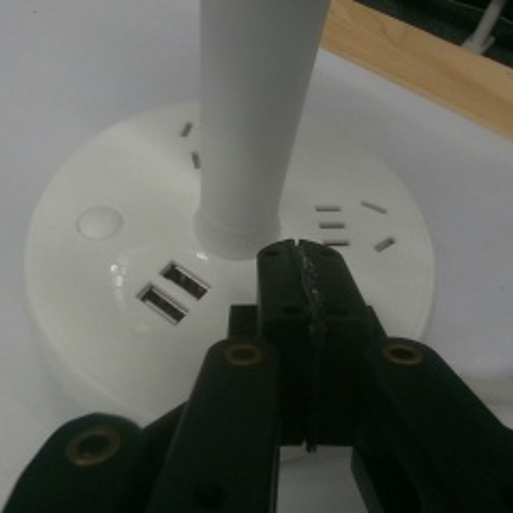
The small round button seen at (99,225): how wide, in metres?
approximately 0.010 metres
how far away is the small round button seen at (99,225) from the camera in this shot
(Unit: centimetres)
approximately 12.8 centimetres
